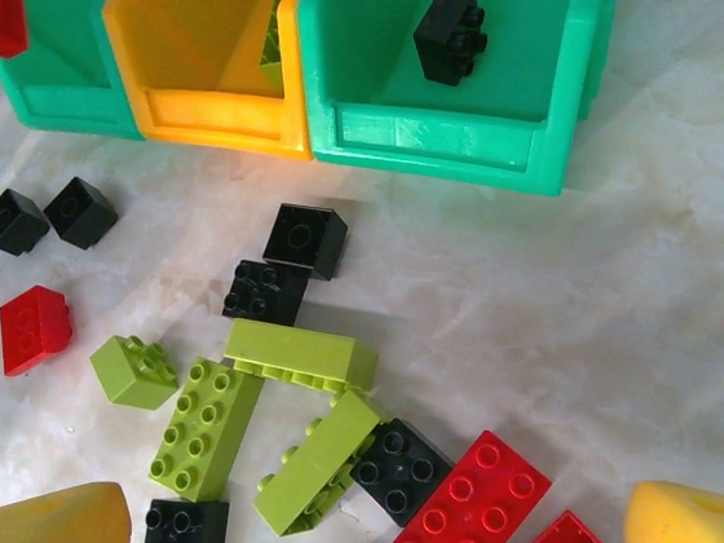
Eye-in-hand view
**With pixel x growing to the right, is the green brick seen at (x=191, y=464)'s x-coordinate smaller or larger than the gripper's in the camera image?**
Smaller.

**Rotate the picture so its left edge becomes the top. Is the red lego seen at (x=491, y=490) now above or below the green brick seen at (x=191, y=464)?**
Below.

**Sorting detections by x descending, would the red lego seen at (x=491, y=490) come after or before an object sitting exactly at the image centre?**
Before.

